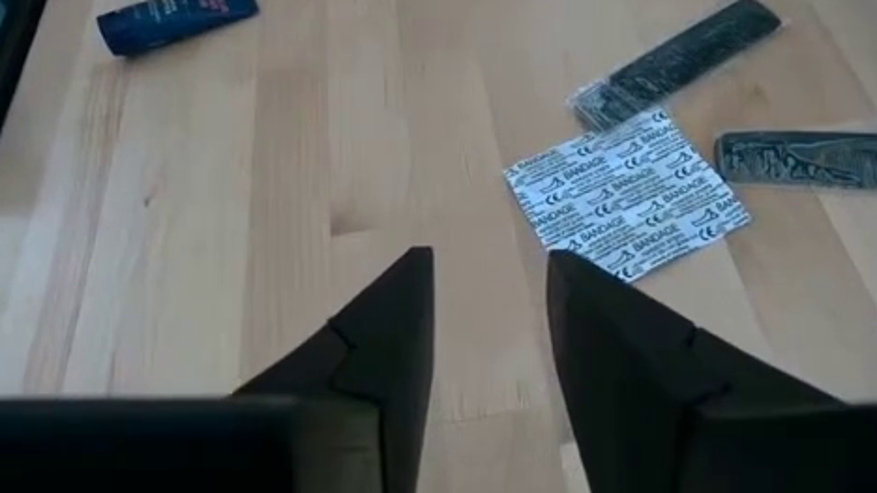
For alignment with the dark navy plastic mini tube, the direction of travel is left.
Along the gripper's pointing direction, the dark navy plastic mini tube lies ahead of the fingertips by 32.6 centimeters.
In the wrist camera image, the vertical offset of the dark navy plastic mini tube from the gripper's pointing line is 0.9 centimeters up.
